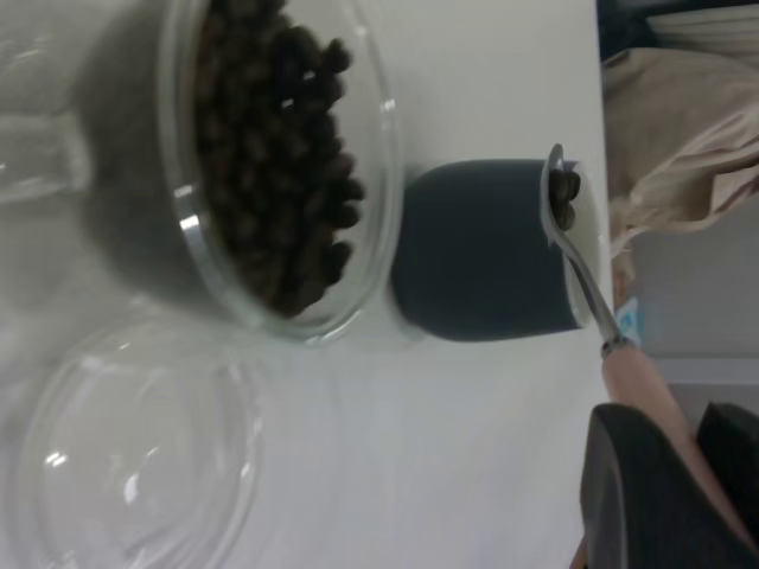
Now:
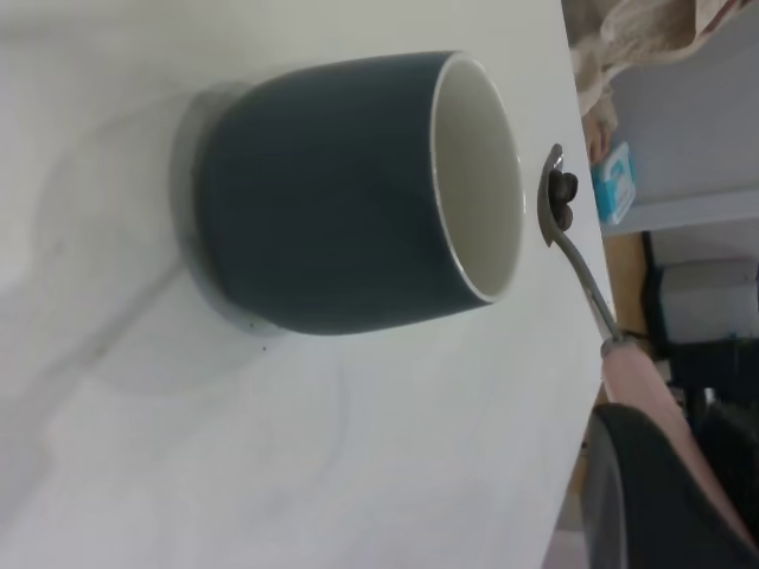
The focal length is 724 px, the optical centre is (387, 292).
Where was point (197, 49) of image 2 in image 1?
[402, 140]
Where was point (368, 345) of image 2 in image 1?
[462, 374]
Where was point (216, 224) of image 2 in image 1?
[406, 248]
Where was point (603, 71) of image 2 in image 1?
[626, 229]
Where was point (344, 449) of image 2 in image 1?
[440, 444]
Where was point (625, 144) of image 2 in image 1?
[635, 299]
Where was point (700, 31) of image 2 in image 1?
[714, 209]
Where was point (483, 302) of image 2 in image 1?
[581, 323]
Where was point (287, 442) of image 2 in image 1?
[411, 420]
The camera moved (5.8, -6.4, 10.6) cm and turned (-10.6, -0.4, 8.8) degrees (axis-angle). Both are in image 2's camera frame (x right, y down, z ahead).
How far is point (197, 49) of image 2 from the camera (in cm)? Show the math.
Same point in image 1: (402, 140)
Lens distortion: small
Corrected for the turn = (402, 140) rotated by (10.6, 0.4, -8.8) degrees = (373, -8)
Shift in x = 373 − 197 = 176 px
Pixels from centre = 373 − 387 = -14 px
Depth = (focal length × move right − pixels from centre × move ahead) / shift = (724 × 5.8 − (-14) × 10.6) / 176 = (4199.2 − (-148.4)) / 176 = 4347.6 / 176 = 24.7 cm
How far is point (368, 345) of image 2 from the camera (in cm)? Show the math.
Same point in image 1: (462, 374)
Lens distortion: small
Corrected for the turn = (462, 374) rotated by (10.6, 0.4, -8.8) degrees = (468, 227)
Shift in y = 227 − 345 = -118 px
Pixels from centre = 227 − 292 = -65 px
Depth = (focal length × move down − pixels from centre × move ahead) / shift = (724 × (-6.4) − (-65) × 10.6) / (-118) = (-4633.6 − (-689)) / (-118) = -3944.6 / (-118) = 33.4 cm
